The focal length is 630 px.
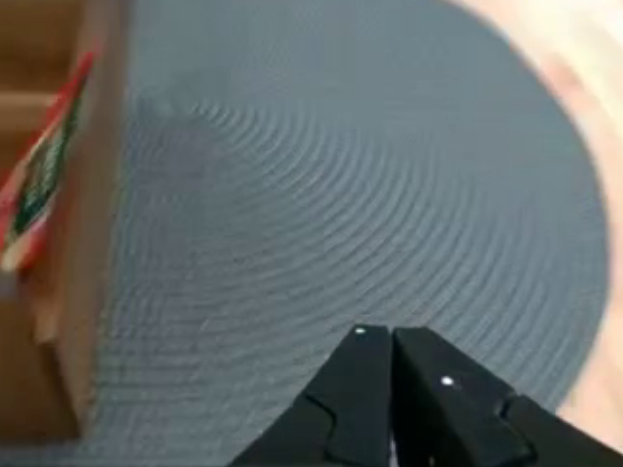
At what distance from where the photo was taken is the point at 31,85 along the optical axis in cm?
24.9

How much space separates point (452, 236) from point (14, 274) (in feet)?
0.514

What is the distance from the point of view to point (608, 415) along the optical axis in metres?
0.193

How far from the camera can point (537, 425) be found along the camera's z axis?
2.66 inches

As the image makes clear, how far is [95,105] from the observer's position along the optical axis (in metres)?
0.185

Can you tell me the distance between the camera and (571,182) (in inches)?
10.53

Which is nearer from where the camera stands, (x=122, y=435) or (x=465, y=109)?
(x=122, y=435)

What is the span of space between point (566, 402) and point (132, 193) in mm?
164

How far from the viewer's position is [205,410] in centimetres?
17.9

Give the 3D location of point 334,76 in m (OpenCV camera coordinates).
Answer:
(0.011, -0.074, 0.297)

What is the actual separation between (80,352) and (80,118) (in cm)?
6.1

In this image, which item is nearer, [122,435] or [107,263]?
[122,435]

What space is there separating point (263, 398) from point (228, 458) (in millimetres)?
20

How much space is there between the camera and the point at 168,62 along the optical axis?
28.8 cm

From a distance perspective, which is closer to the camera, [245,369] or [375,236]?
[245,369]

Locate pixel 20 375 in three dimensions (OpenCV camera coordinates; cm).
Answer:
(-6.6, 3.2, 14.4)

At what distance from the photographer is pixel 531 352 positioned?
205 mm
